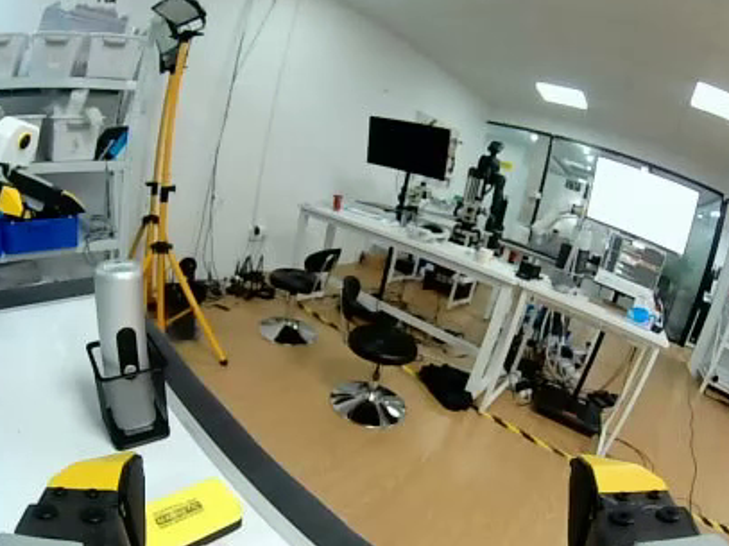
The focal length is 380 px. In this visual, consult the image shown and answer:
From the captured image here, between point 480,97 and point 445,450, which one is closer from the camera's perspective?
point 445,450

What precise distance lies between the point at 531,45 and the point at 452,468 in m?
3.700

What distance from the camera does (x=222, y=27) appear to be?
220.3cm

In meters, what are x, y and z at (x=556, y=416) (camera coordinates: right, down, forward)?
(1.119, 0.811, 1.876)

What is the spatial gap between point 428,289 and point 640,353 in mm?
2319

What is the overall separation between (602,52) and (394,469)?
368.0 centimetres

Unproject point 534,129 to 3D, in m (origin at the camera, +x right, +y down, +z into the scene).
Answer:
(2.637, -2.261, 5.167)

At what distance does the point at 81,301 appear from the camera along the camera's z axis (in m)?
0.582

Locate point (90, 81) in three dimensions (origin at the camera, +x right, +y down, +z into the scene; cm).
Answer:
(-130.9, -96.0, 129.6)

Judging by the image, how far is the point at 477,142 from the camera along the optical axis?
5.466 metres

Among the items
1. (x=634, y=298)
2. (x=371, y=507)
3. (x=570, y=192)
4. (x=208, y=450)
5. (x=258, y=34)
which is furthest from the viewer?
(x=570, y=192)

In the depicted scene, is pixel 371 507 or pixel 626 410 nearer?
pixel 371 507

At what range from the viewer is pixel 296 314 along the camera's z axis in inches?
104.82

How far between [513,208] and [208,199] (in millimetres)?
4615

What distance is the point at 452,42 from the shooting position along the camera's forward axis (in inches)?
137.40

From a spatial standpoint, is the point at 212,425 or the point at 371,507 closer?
the point at 212,425

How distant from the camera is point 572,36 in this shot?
8.156 feet

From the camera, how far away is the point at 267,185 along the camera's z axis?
2.980 meters

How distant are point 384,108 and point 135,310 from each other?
389.6 centimetres

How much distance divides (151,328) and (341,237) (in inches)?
133.18

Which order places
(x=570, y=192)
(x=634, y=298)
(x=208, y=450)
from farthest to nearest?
(x=570, y=192)
(x=634, y=298)
(x=208, y=450)

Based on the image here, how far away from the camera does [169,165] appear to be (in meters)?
1.563

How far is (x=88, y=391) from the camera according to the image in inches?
14.80
